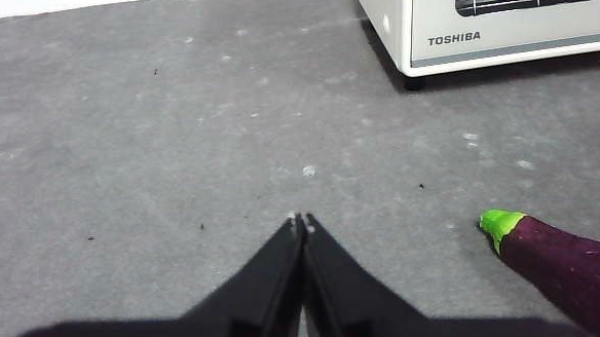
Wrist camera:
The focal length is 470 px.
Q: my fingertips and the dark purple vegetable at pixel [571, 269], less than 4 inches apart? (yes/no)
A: no
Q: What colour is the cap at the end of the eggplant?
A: The cap is bright green.
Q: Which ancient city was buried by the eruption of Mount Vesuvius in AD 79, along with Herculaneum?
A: Pompeii
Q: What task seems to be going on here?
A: The gripper may be about to pick up an item from the surface, but it isn't holding anything yet.
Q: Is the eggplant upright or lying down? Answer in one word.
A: Lying
